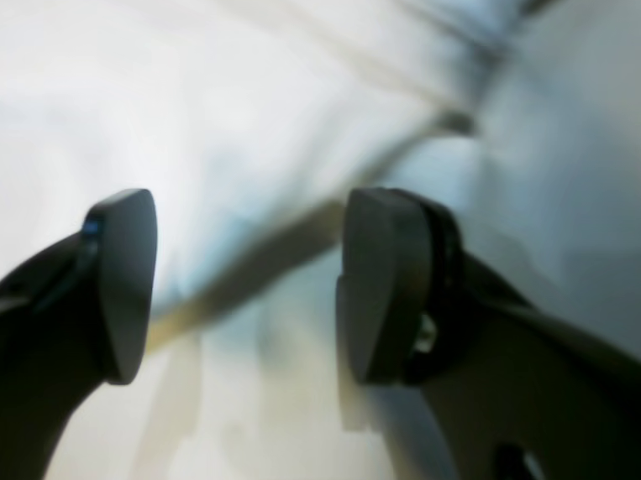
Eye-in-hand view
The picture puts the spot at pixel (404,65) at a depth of 16.6 cm.
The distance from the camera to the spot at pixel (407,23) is 16.8 cm.
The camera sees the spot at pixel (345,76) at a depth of 16.5 cm.
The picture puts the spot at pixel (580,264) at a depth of 15.2 cm.
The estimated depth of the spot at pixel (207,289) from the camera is 15.5 cm.
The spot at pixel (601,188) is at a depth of 15.8 cm.
